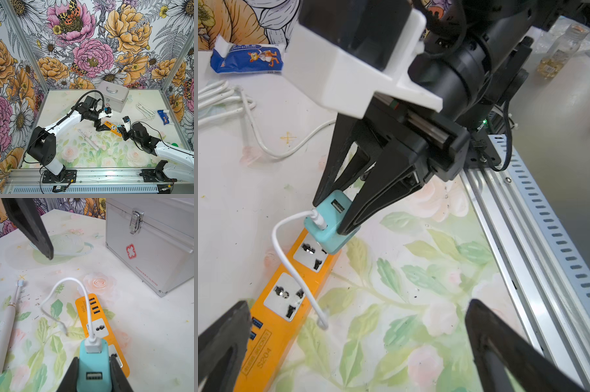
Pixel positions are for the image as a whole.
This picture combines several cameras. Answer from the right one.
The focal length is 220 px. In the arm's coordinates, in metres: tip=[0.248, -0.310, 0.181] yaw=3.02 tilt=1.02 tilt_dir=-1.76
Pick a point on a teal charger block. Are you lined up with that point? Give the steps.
Teal charger block: at (330, 221)
Spot straight below the gripper: (344, 326)
Gap right in the image: about -0.018 m
Gap up in the image: about 0.062 m
Image right, in the arm's axes = (cos(yaw), sin(yaw)) = (cos(3.02), sin(3.02)) = (-0.993, 0.121)
Image up, in the arm's axes = (-sin(yaw), cos(yaw)) = (-0.121, -0.993)
Move = gap right * image right + gap up * image up = -0.018 * (-0.993, 0.121) + 0.062 * (-0.121, -0.993) = (0.010, -0.064) m
New position = tip + move = (0.248, -0.310) + (0.010, -0.064) = (0.258, -0.374) m
Distance to move = sqrt(0.010^2 + (-0.064)^2) = 0.065 m
Lined up (within 0.02 m)? 0.065 >= 0.02, so no
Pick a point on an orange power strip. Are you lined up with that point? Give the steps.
Orange power strip: at (278, 316)
Spot straight below the gripper: (344, 326)
Gap right in the image: about -0.067 m
Gap up in the image: about 0.008 m
Image right, in the arm's axes = (cos(yaw), sin(yaw)) = (cos(3.02), sin(3.02)) = (-0.993, 0.121)
Image up, in the arm's axes = (-sin(yaw), cos(yaw)) = (-0.121, -0.993)
Move = gap right * image right + gap up * image up = -0.067 * (-0.993, 0.121) + 0.008 * (-0.121, -0.993) = (0.066, -0.016) m
New position = tip + move = (0.248, -0.310) + (0.066, -0.016) = (0.314, -0.326) m
Distance to move = sqrt(0.066^2 + (-0.016)^2) = 0.068 m
Lined up (within 0.02 m)? 0.068 >= 0.02, so no
